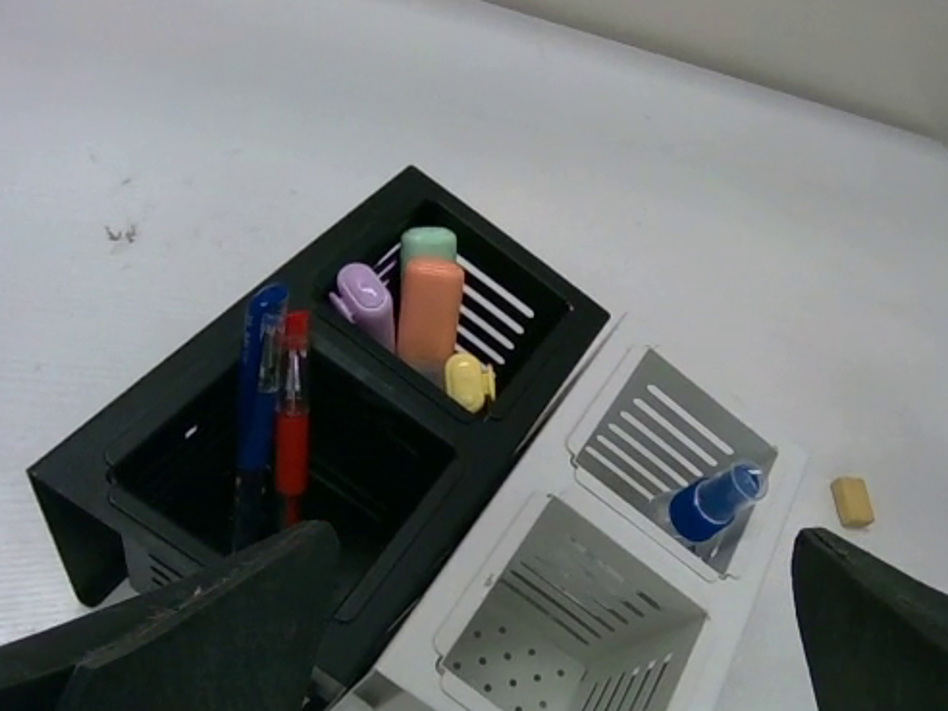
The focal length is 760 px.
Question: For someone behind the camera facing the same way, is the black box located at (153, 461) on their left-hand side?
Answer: yes

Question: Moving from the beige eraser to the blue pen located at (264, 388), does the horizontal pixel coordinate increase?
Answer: no

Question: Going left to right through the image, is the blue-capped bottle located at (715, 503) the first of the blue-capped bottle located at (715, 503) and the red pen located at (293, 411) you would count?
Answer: no

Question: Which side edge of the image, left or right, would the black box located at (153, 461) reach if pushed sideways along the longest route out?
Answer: right

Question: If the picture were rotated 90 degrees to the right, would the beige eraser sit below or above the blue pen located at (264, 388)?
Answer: below

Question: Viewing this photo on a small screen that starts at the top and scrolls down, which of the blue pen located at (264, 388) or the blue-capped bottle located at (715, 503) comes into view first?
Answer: the blue pen

